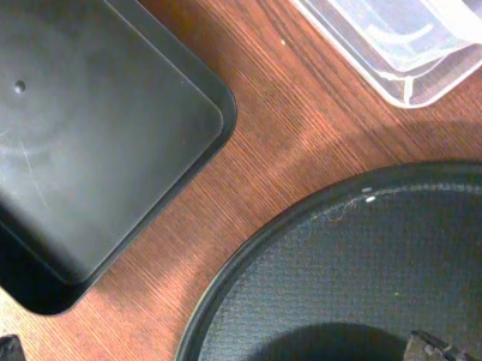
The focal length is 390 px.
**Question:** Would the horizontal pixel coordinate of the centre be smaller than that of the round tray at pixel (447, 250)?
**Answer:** Yes

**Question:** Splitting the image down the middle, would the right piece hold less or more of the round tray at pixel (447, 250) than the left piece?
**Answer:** More

